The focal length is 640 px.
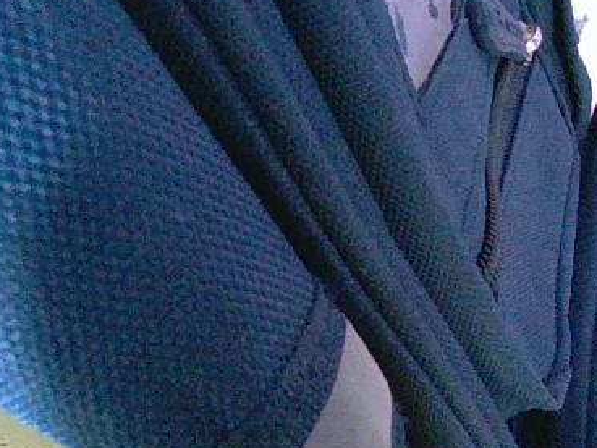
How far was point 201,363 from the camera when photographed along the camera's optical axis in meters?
0.05

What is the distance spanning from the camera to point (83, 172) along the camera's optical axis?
51 millimetres

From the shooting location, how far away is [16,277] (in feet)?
0.17

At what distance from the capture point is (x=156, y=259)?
54mm

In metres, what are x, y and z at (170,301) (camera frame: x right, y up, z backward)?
(-0.010, -0.006, -0.054)

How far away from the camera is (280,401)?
55 mm

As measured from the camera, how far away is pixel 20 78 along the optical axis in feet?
0.16

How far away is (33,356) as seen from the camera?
52mm

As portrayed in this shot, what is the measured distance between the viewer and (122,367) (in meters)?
0.05

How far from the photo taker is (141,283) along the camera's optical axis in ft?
0.17
